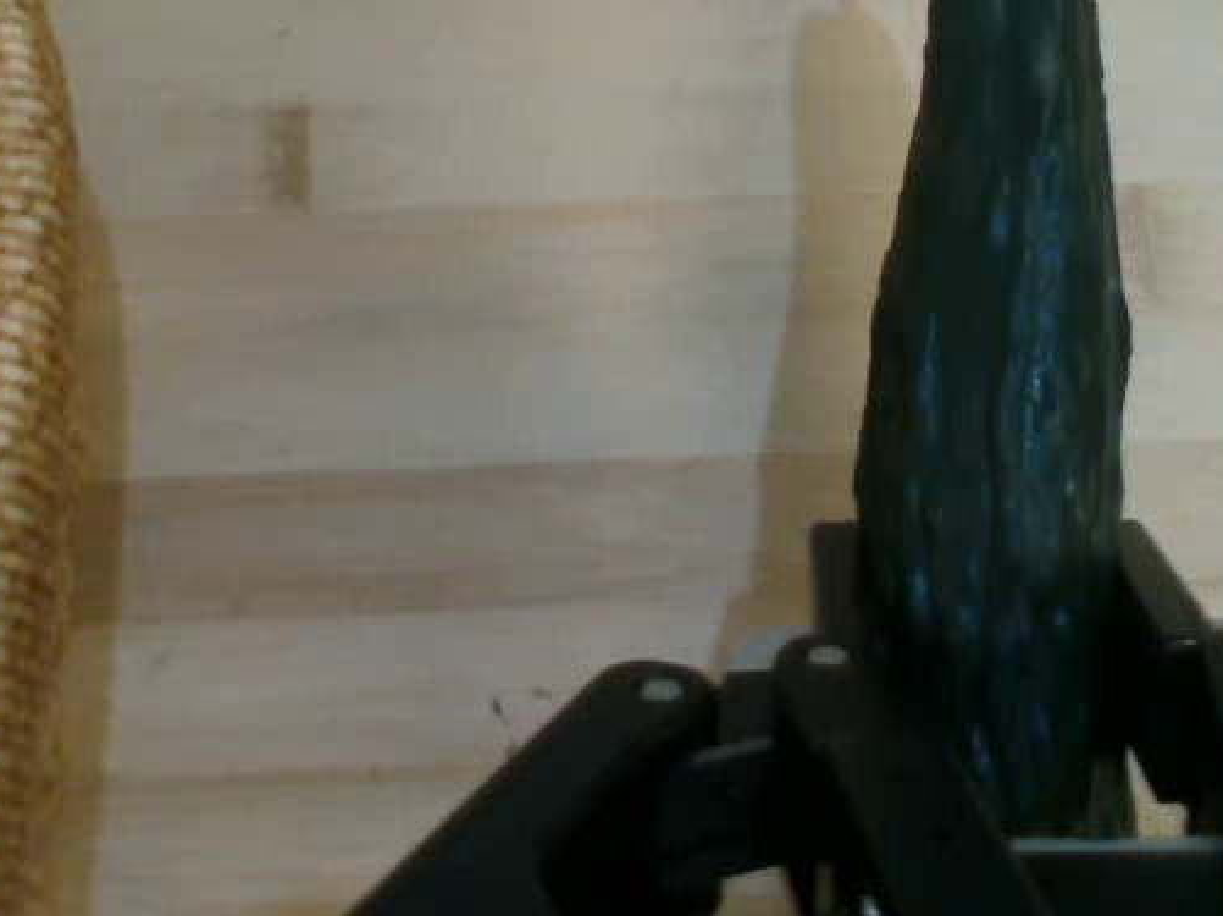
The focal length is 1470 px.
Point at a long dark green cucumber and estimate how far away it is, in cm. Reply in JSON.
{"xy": [1002, 377], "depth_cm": 15.9}
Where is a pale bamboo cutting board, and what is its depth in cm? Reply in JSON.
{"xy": [462, 252], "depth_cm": 26.8}
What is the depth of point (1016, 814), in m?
0.15
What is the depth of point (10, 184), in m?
0.19
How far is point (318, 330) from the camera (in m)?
0.26
